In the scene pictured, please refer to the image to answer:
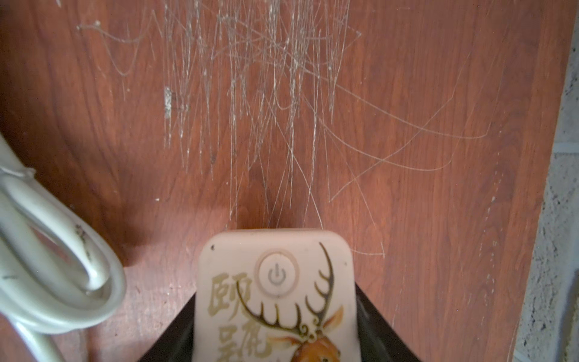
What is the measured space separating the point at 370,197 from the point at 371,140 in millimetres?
41

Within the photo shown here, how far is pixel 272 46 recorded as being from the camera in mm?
125

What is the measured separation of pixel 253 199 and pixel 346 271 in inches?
3.13

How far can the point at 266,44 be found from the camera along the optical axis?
0.124 meters

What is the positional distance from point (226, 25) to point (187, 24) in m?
0.021

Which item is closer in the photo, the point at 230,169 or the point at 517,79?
the point at 230,169

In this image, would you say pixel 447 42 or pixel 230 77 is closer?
pixel 230 77

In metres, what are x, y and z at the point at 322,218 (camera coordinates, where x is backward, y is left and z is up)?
(-0.150, -0.031, -0.028)

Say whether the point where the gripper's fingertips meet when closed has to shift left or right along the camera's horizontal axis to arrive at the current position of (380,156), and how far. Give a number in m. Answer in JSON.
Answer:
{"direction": "right", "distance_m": 0.076}

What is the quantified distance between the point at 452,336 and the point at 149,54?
348mm

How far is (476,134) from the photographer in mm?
179

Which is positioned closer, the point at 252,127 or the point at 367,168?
the point at 252,127

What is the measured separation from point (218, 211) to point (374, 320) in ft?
0.322

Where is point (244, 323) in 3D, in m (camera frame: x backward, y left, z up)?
(-0.060, 0.011, -0.040)

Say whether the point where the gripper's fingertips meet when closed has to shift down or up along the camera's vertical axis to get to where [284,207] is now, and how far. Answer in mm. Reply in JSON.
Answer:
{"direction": "up", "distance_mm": 32}

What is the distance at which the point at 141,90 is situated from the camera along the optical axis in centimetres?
11.0

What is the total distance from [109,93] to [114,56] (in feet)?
0.059

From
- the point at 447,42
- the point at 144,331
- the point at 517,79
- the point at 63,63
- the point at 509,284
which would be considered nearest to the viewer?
the point at 63,63

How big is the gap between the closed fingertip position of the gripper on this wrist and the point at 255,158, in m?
0.074

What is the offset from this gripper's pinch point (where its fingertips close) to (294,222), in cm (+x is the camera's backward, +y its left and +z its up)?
(-4.9, -0.9, 2.1)

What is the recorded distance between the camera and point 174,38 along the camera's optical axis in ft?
0.364

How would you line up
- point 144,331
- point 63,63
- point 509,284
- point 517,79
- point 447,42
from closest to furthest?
point 63,63
point 144,331
point 447,42
point 517,79
point 509,284

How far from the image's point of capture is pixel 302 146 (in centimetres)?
13.8

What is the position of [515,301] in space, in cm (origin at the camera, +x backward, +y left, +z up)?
(-23.2, -26.9, -13.1)

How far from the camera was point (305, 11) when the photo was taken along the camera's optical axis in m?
0.127

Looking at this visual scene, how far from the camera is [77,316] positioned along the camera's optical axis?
0.298 feet

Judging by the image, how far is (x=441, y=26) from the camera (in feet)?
0.507
